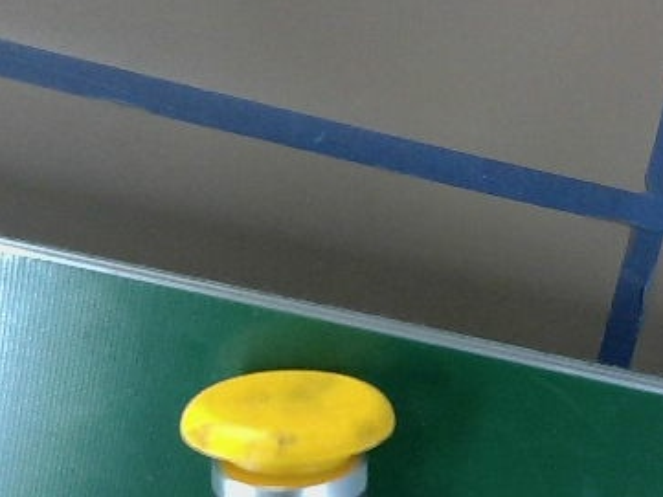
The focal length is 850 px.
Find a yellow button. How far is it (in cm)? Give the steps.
Pixel: (283, 426)
Edge pixels: (180, 427), (393, 427)
Span in the image = 393 - 180 = 213 px
Physical span ≈ 4.2 cm
Depth = focal length · physical span / span in the image = 850 · 4.2 / 213 = 16.8 cm
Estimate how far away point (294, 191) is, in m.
0.245
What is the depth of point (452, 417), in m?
0.183
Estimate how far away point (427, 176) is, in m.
0.246
